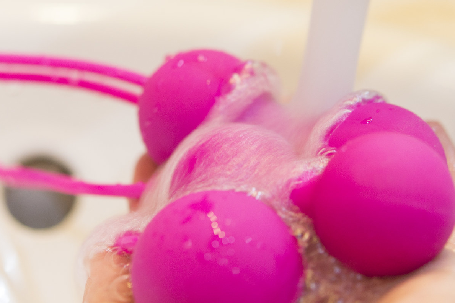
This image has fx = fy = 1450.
[request] From where the camera is, is the pink kegel ball at pixel x=216, y=257 the more distant one compared to the spot at x=60, y=103? Return a boolean.
[reply] false
[request] Depth to the spot at x=401, y=242, please. Answer in cm.
[reply] 29.0
[request] How far off is the spot at x=414, y=238 from whoever took this picture (cm)?
[reply] 29.0
[request] Please compute the straight-line distance between the spot at x=349, y=277 and the pink kegel ball at pixel x=216, y=257. Answer in cm.
[reply] 3.3
